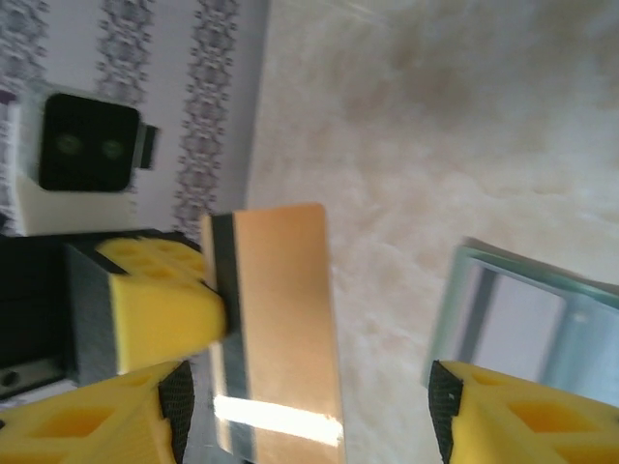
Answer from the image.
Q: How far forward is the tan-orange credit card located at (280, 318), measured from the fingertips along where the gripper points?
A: I'd say 2.8 cm.
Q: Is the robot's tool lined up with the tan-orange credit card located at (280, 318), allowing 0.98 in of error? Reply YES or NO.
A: YES
